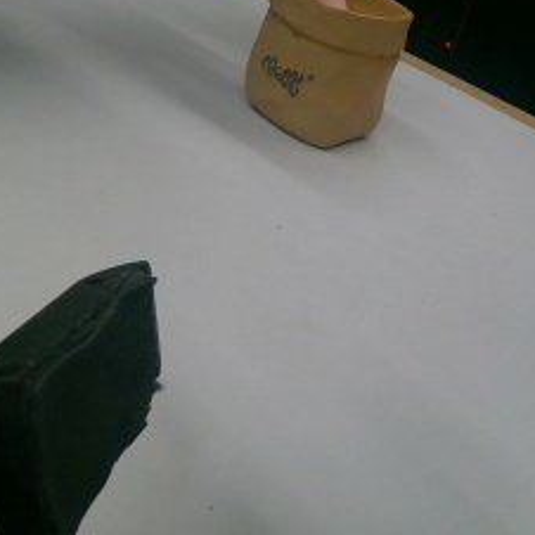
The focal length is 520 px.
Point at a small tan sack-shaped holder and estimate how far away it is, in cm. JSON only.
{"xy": [323, 57], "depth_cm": 26.7}
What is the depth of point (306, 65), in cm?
27.1
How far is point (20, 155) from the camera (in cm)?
22.4
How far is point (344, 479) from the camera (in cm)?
14.8
